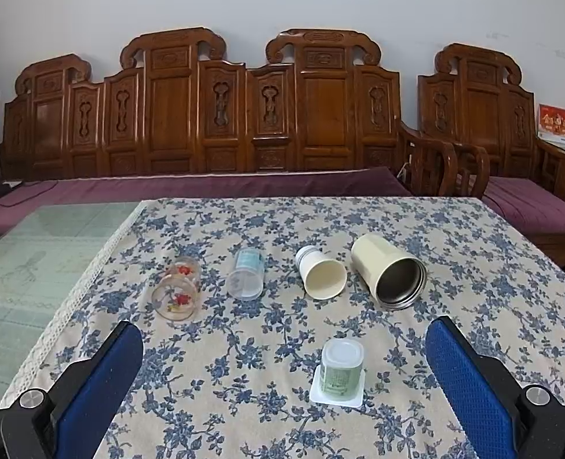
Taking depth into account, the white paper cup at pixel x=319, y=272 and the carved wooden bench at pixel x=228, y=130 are 1.16 m apart.
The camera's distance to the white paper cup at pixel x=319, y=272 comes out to 0.55 m.
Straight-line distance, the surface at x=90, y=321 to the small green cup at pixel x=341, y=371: 0.39 m.
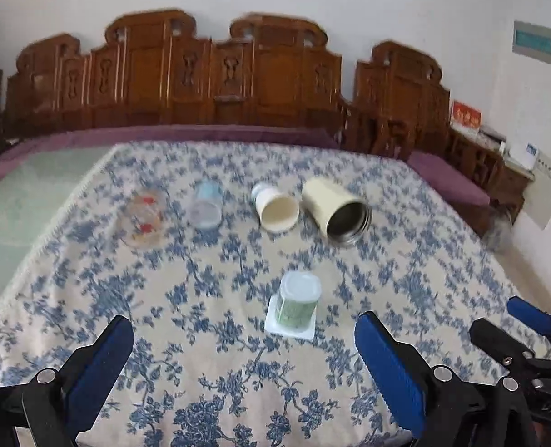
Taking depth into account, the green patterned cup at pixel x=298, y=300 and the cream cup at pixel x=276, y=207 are 0.21 m apart.
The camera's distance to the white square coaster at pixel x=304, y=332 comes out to 0.33 m.
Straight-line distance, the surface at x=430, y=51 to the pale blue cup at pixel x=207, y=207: 1.81 m.
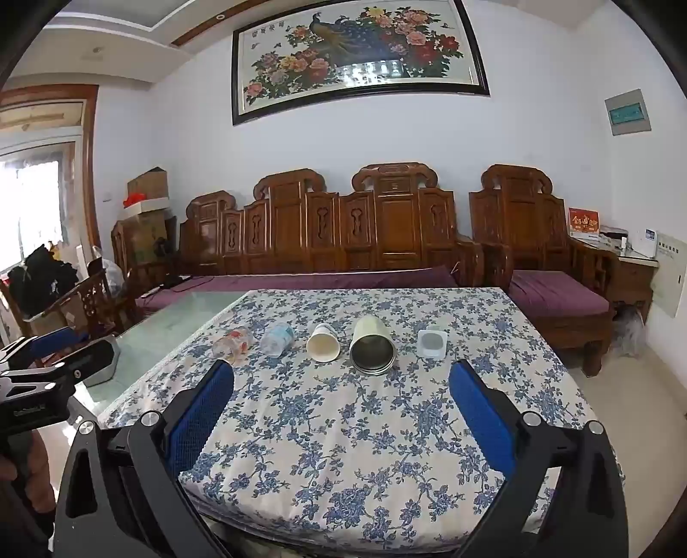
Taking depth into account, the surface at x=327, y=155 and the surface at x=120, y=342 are 1.55 m apart.
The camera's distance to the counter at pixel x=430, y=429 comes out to 0.35 m.
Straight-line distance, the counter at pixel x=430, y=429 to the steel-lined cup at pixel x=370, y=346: 0.22 m.
